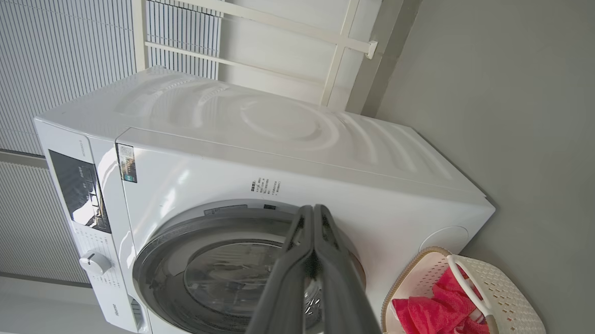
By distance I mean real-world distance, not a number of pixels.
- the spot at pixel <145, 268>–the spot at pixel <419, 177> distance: 54.9 centimeters
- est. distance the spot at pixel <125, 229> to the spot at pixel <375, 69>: 101.1 centimeters
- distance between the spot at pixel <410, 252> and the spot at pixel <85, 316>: 225.1 centimeters
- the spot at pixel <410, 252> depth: 51.4 centimeters
